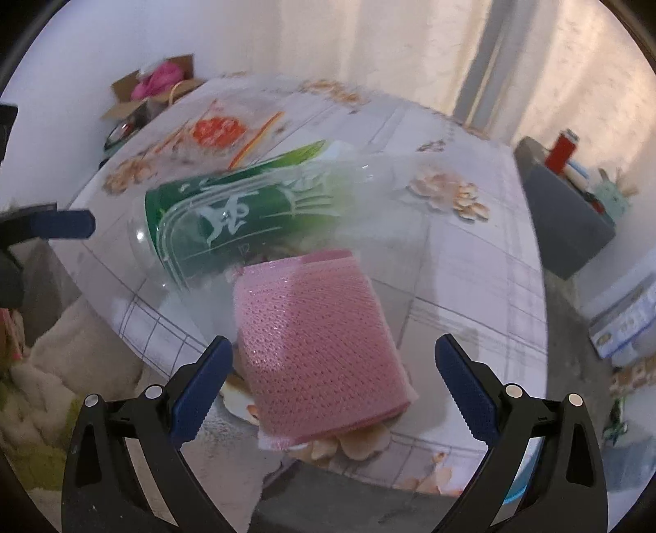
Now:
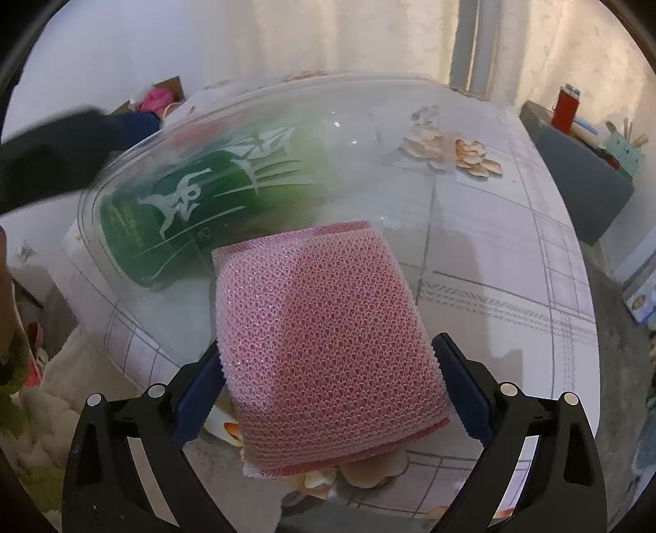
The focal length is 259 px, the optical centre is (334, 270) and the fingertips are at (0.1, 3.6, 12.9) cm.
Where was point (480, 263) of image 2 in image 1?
[456, 295]
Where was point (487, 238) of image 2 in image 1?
[465, 274]
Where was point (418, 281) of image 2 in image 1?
[406, 304]
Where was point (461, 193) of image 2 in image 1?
[450, 233]
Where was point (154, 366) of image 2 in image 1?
[179, 354]
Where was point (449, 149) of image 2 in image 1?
[447, 190]
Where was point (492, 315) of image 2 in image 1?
[460, 338]
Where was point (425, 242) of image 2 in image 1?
[417, 272]
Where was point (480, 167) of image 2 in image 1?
[470, 210]
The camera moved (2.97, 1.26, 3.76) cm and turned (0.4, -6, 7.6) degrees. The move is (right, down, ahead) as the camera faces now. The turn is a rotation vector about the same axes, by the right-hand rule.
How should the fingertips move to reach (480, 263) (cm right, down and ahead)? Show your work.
Match in image 1: (456, 295)
Lens distortion: too large to triangulate
Depth by eye ~ 16.1 cm
Right of the camera ~ 10.3 cm
Down from the camera ~ -0.5 cm
Offset = (right, down, depth) - fingertips = (10.3, -0.5, 16.1) - (0.1, 3.6, 12.9) = (10.2, -4.1, 3.2) cm
Between the fingers? no
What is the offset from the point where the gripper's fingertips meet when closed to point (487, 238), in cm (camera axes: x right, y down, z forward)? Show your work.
Match in image 1: (465, 274)
Lens distortion: too large to triangulate
Depth by eye ~ 17.3 cm
Right of the camera ~ 11.8 cm
Down from the camera ~ -2.5 cm
Offset = (right, down, depth) - fingertips = (11.8, -2.5, 17.3) - (0.1, 3.6, 12.9) = (11.7, -6.1, 4.4) cm
Between the fingers? no
